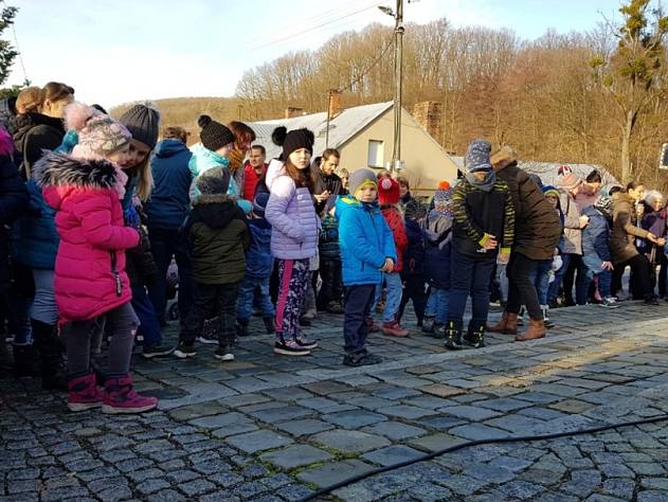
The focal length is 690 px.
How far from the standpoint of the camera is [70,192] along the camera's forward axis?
4229 mm

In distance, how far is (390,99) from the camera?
5228 cm

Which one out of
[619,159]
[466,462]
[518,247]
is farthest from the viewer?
[619,159]

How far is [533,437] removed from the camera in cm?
395

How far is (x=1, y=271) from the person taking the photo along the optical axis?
16.2 ft

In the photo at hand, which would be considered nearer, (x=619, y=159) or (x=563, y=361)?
(x=563, y=361)

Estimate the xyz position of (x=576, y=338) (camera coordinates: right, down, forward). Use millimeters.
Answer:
(2679, 966, 7673)

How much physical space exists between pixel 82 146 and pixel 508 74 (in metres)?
58.4

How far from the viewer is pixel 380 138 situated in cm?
3963

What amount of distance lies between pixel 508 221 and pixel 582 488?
4010 millimetres

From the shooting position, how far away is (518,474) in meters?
3.44

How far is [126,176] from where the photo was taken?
179 inches

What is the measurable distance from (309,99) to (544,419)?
50006mm

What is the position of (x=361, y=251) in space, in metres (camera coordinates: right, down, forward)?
(0.24, 0.01, 6.00)

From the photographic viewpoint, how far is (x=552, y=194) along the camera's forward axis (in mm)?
9074

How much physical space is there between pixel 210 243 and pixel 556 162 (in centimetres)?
4161

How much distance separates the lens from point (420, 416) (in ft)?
14.5

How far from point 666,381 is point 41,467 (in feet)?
15.0

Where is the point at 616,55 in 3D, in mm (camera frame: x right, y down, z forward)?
(14344, -9904, 35770)

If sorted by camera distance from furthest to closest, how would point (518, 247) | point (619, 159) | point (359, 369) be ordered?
point (619, 159)
point (518, 247)
point (359, 369)

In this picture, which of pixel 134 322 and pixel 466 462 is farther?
pixel 134 322

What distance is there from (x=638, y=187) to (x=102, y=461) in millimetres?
11313

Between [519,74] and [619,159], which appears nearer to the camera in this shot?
[619,159]
